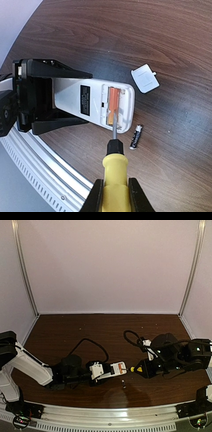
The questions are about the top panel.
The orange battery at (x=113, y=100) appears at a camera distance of 16.2 cm.
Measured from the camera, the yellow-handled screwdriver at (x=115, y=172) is 8.9 cm away.
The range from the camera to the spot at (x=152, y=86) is 25.2 cm.
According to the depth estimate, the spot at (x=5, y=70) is 49.6 cm from the camera.
